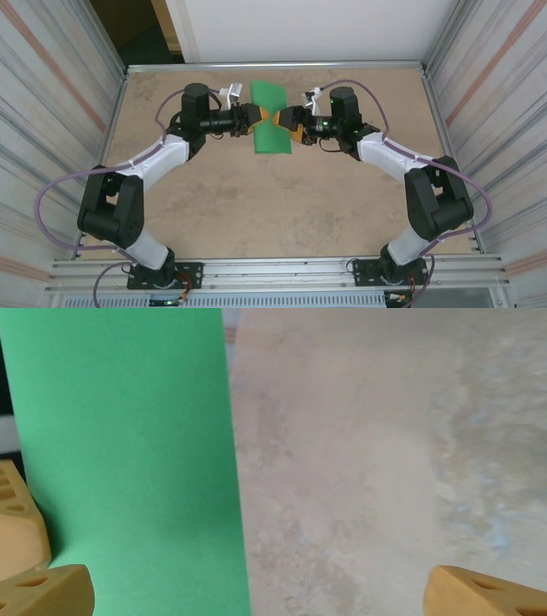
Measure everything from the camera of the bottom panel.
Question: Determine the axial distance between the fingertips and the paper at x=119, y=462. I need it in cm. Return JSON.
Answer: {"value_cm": 3.5}

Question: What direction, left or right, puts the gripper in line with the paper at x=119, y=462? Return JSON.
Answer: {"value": "left"}

